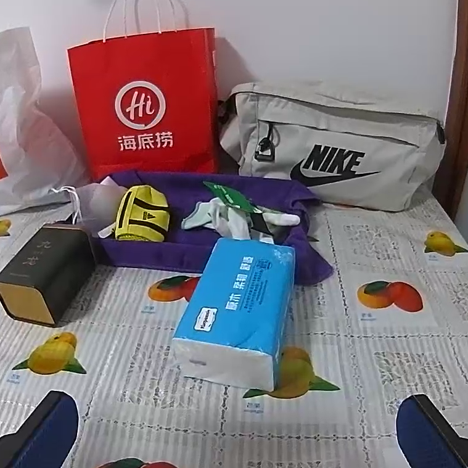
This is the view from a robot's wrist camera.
Would the grey-white Nike bag at pixel x=354, y=147 sit on the right once the photo is rotated through 180 degrees? Format: JSON
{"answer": "no"}
Counting pixel columns from the left edge, does the grey-white Nike bag at pixel x=354, y=147 come before the middle column? Format: JSON
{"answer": "no"}
Assuming x increases rightward, does the red Haidilao bag at pixel x=145, y=91 have a larger x-coordinate than the image's centre pixel? Format: JSON
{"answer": "no"}
